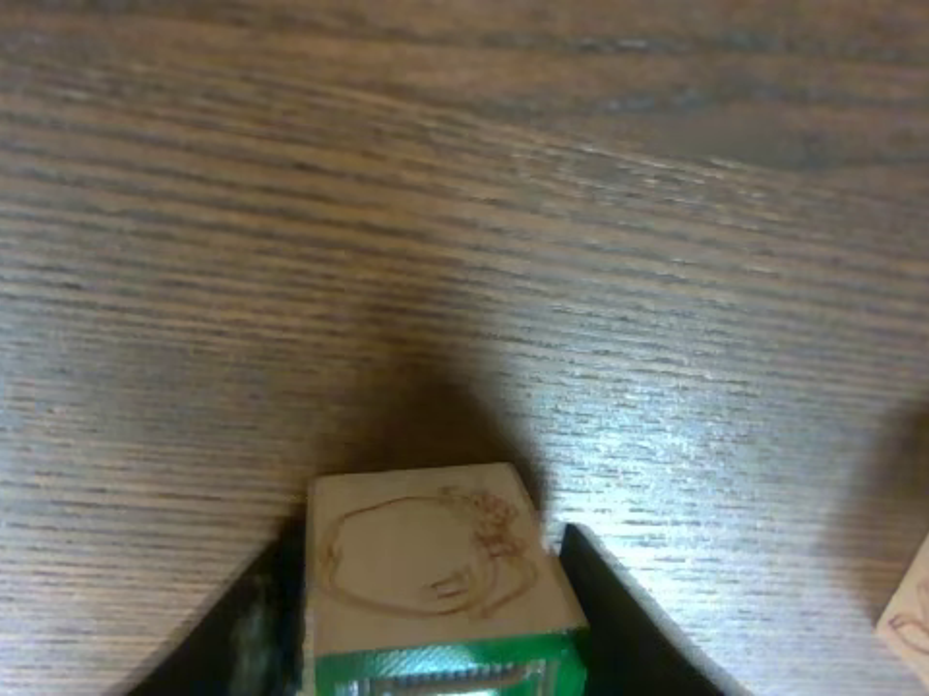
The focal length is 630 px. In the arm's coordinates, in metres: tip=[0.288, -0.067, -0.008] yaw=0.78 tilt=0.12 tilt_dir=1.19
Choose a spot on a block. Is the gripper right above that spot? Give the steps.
Block: pixel (442, 608)
Spot straight below the gripper: (399, 553)
Offset right in the image ≈ 0.003 m
Offset up in the image ≈ 0.012 m (measured parallel to the ground, though from here the point appears below the landing spot)
Image right, in the arm's axes = (cos(yaw), sin(yaw)) = (cos(0.78), sin(0.78)) = (0.711, 0.703)
Image up, in the arm's axes = (-sin(yaw), cos(yaw)) = (-0.703, 0.711)
Move = offset right × image right + offset up × image up = 0.003 × (0.711, 0.703) + 0.012 × (-0.703, 0.711) = (-0.006, 0.011) m
Target = tip + move = (0.288, -0.067) + (-0.006, 0.011) = (0.282, -0.056) m
Length of the move = √((-0.006)² + 0.011²) = 0.013 m
Lined up (within 0.02 m)? 0.013 < 0.02, so yes
